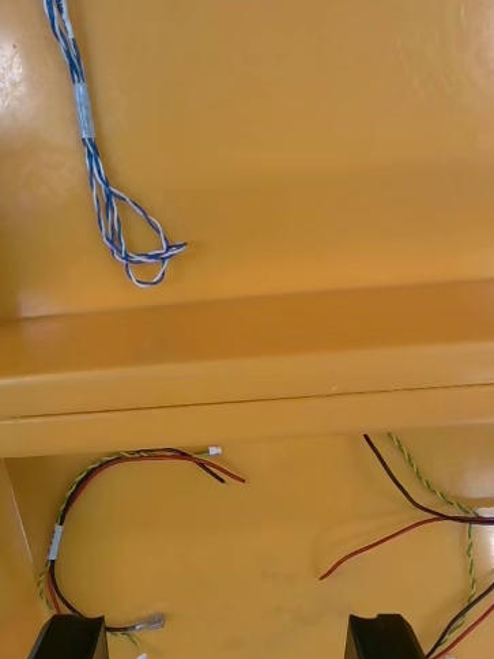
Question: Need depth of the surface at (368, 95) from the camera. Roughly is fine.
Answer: 0.21 m

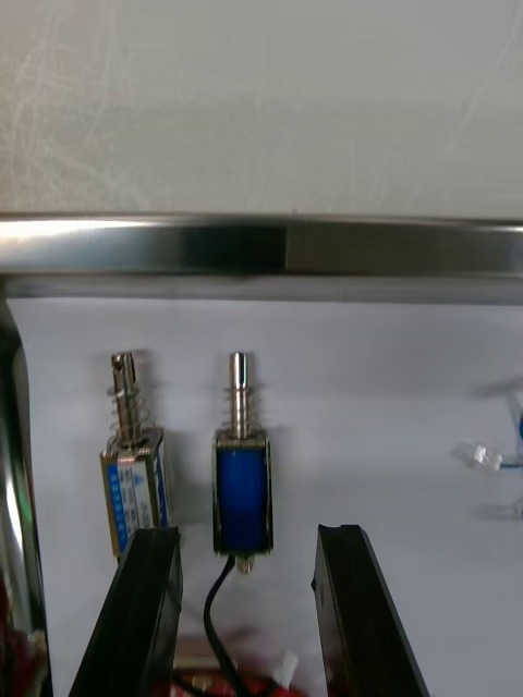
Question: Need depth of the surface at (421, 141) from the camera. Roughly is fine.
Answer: 0.11 m

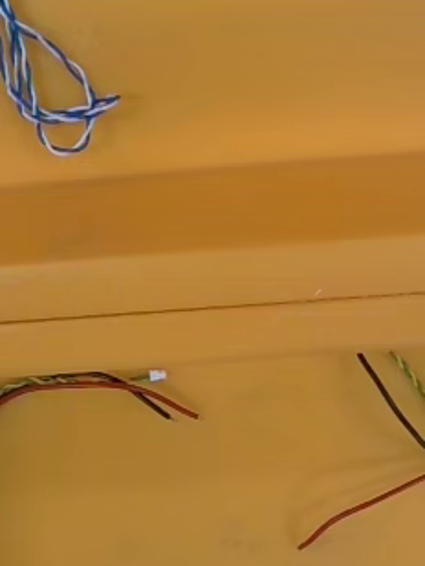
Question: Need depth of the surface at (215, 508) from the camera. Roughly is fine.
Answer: 0.28 m

